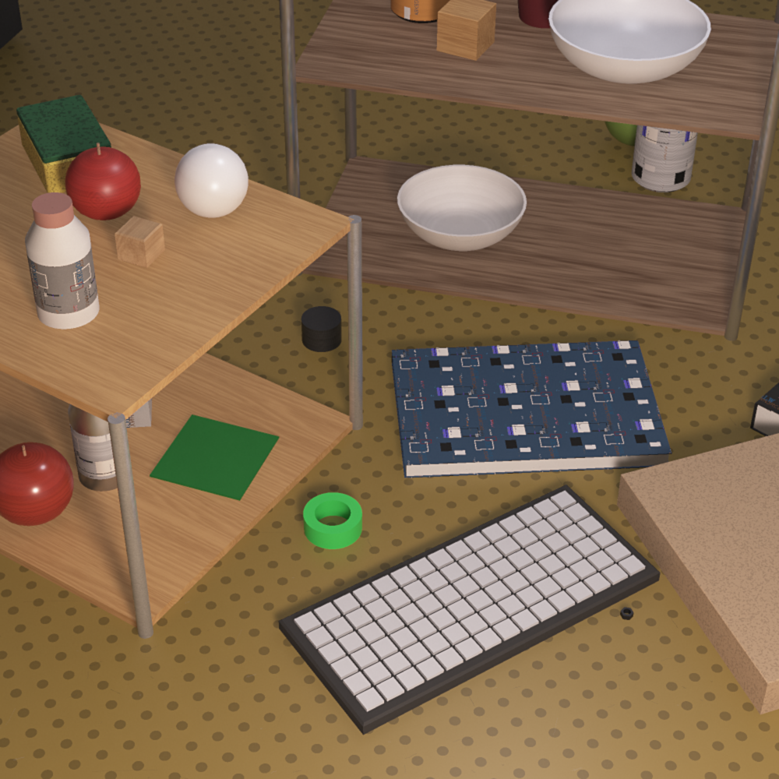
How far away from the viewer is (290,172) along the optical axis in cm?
164.0

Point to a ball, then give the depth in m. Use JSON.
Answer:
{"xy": [211, 181], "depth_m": 1.344}

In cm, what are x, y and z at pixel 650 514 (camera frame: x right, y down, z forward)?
(22.6, 10.8, 139.5)

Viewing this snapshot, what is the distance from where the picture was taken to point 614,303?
1681mm

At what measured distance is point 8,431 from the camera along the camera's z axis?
1.52 m

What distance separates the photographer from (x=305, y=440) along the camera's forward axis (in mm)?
1512

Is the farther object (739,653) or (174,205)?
(174,205)

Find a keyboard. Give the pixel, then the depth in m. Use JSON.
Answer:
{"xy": [465, 606], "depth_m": 1.343}

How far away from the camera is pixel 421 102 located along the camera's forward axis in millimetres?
2003

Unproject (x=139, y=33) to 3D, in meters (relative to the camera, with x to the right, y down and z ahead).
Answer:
(-0.330, -0.470, 2.135)

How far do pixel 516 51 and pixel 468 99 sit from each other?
4.18 inches

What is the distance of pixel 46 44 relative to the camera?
2.11m

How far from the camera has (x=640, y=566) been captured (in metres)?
1.38

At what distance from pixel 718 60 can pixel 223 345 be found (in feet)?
1.87

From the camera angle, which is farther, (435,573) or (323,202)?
(323,202)

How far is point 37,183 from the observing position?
1428 mm

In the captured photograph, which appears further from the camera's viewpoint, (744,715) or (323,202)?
(323,202)

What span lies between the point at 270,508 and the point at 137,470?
13.1 cm

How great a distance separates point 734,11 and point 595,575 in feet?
3.62
